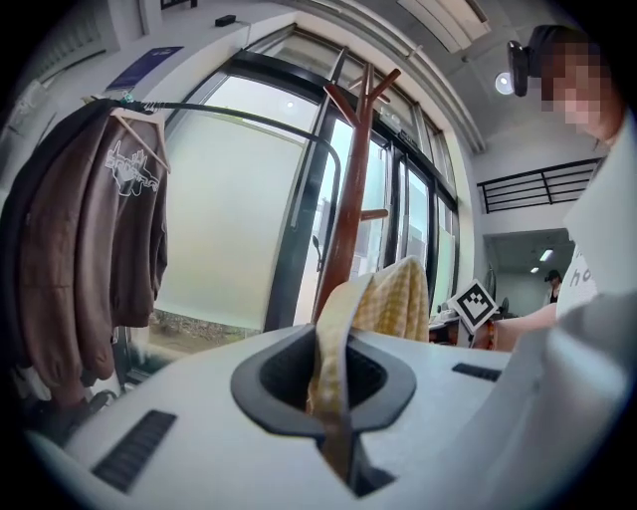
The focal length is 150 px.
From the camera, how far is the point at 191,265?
0.665 m

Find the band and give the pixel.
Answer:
(383,298)

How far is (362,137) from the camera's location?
208mm

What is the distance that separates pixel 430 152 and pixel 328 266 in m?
2.716

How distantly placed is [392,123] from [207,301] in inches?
87.79

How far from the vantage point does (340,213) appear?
0.186 metres

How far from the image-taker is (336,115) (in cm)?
105.4

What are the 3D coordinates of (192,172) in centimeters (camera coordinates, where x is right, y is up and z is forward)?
(-70.4, 45.5, 66.2)

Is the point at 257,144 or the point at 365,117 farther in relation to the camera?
the point at 257,144

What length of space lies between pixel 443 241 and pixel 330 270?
2390mm

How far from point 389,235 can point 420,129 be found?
2.371 meters

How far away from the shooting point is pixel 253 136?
0.811 meters

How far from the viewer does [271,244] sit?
849mm

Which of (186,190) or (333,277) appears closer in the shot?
(333,277)

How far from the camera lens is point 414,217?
1416mm

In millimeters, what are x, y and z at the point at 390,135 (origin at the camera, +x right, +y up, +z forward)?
(790, 1226, 1259)

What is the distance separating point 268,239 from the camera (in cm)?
84.3

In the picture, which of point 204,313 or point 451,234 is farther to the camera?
point 451,234
